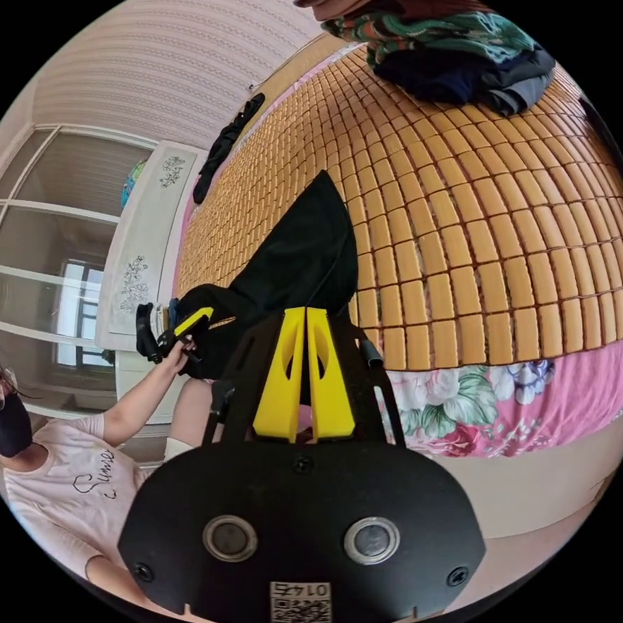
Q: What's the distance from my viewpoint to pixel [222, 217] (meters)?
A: 0.541
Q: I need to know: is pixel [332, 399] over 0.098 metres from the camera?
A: Nope.
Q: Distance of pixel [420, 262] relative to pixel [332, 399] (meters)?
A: 0.141
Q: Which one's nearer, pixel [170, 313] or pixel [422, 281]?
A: pixel [422, 281]
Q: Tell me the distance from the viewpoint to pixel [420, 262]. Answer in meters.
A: 0.152
